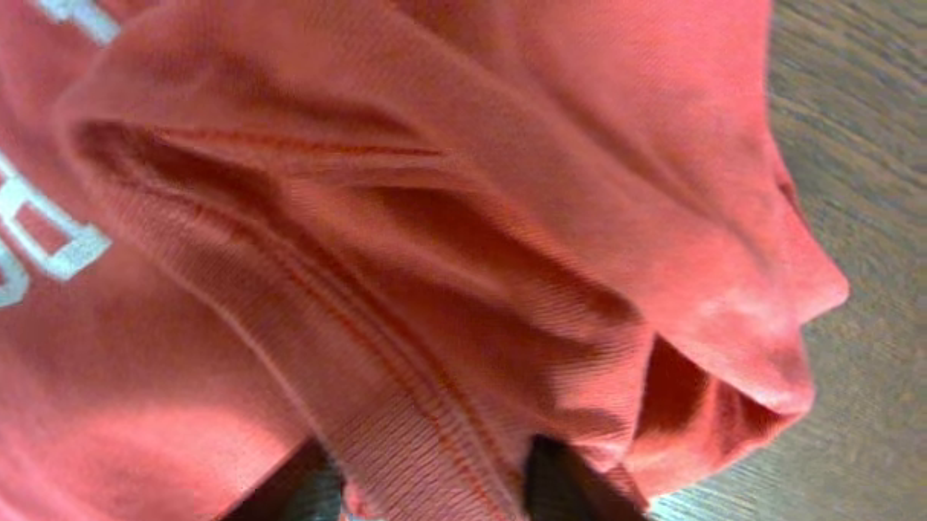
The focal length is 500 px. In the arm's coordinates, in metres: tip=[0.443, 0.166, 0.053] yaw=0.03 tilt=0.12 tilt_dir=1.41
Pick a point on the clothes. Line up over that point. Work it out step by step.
Clothes: pixel (406, 229)
Spot straight below the gripper: (432, 455)
Error right in the image ≈ -0.005 m
Error up in the image ≈ 0.043 m
Image right, in the arm's axes = (cos(yaw), sin(yaw)) = (cos(0.03), sin(0.03)) = (1.000, 0.030)
Image up, in the arm's axes = (-sin(yaw), cos(yaw)) = (-0.030, 1.000)
Move = error right × image right + error up × image up = -0.005 × (1.000, 0.030) + 0.043 × (-0.030, 1.000) = (-0.006, 0.043) m
New position = tip + move = (0.443, 0.166) + (-0.006, 0.043) = (0.437, 0.209) m
Length of the move = √((-0.006)² + 0.043²) = 0.043 m
Lined up already (within 0.02 m)? 0.043 ≥ 0.02, so no
